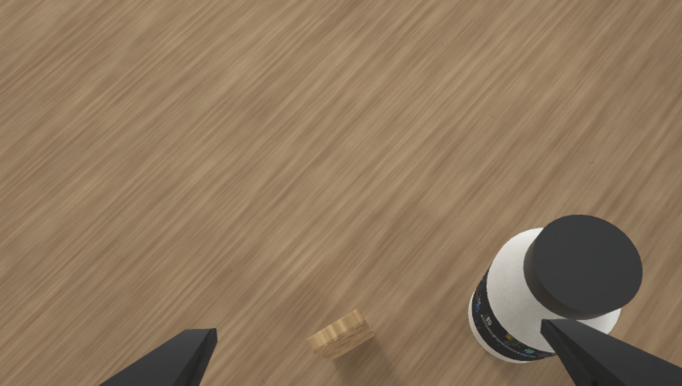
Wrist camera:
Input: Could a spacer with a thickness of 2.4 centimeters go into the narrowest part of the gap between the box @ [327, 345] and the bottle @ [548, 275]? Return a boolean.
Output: true
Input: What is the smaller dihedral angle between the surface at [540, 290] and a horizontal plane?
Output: roughly 90 degrees
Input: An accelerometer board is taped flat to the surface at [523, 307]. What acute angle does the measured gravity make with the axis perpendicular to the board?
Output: roughly 66 degrees
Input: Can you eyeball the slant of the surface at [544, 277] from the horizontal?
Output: roughly 1 degree
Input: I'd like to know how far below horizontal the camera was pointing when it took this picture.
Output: roughly 65 degrees
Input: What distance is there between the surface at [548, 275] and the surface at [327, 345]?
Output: roughly 9.6 centimeters
